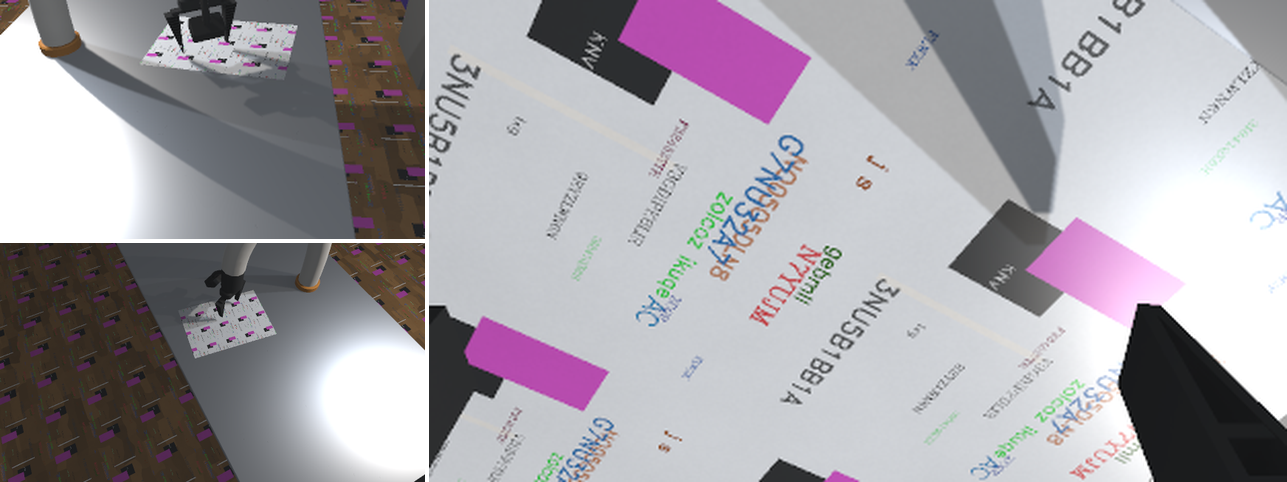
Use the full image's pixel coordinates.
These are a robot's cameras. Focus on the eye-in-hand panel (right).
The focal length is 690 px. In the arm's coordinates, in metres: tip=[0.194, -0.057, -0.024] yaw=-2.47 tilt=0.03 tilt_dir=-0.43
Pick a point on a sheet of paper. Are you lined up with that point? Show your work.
Sheet of paper: at (800, 170)
Spot straight below the gripper: (805, 266)
Error right in the image ≈ 0.000 m
Error up in the image ≈ 0.018 m
Image right, in the arm's axes = (cos(yaw), sin(yaw)) = (cos(-2.47), sin(-2.47)) = (-0.783, -0.622)
Image up, in the arm's axes = (-sin(yaw), cos(yaw)) = (0.622, -0.783)
Move = error right · image right + error up · image up = 0.000 · (-0.783, -0.622) + 0.018 · (0.622, -0.783) = (0.011, -0.014) m
New position = tip + move = (0.194, -0.057) + (0.011, -0.014) = (0.205, -0.071) m
Length of the move = √(0.011² + (-0.014)²) = 0.018 m
Lined up (within 0.02 m)? 0.018 < 0.02, so yes
